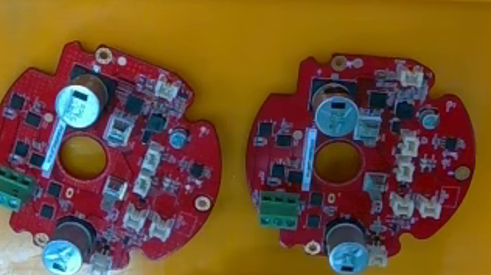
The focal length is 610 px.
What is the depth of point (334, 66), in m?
0.24
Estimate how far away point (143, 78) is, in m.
0.23
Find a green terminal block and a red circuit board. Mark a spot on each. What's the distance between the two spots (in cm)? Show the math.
Green terminal block: at (5, 188), depth ≈ 23.2 cm
Red circuit board: at (184, 188), depth ≈ 23.9 cm
Gap across the image ≈ 6.8 cm
Depth gap = 23.9 - 23.2 = 0.7 cm
Distance = √(gap across the image² + depth gap²) = √(6.8² + 0.7²) = 6.8 cm
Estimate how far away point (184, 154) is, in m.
0.23
